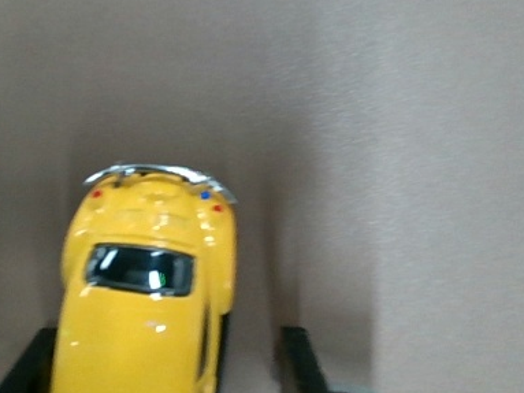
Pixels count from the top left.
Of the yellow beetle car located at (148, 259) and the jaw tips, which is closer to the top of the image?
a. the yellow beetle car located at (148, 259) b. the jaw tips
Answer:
a. the yellow beetle car located at (148, 259)
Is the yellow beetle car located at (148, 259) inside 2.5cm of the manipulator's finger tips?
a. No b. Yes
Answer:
a. No
